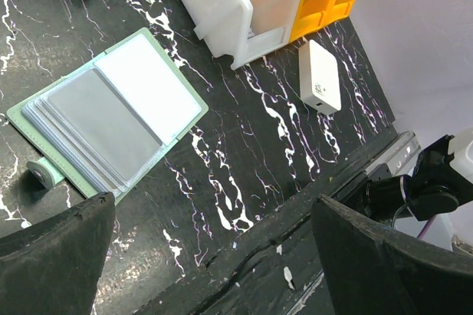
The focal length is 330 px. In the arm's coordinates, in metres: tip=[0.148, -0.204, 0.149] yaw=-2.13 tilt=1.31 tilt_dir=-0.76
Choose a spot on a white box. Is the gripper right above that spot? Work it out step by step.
White box: pixel (319, 64)
Where the gripper would land: (100, 236)
Error right in the picture ≈ 0.286 m
Error up in the picture ≈ 0.279 m
Picture right, in the arm's axes = (cos(yaw), sin(yaw)) = (cos(-2.13), sin(-2.13)) = (-0.531, -0.848)
Picture up, in the arm's axes = (-sin(yaw), cos(yaw)) = (0.848, -0.531)
Move = error right × picture right + error up × picture up = 0.286 × (-0.531, -0.848) + 0.279 × (0.848, -0.531) = (0.085, -0.391) m
Goal = tip + move = (0.148, -0.204) + (0.085, -0.391) = (0.233, -0.595) m
Distance to move = √(0.085² + (-0.391)²) = 0.400 m
Lined up (within 0.02 m)? 0.400 ≥ 0.02, so no
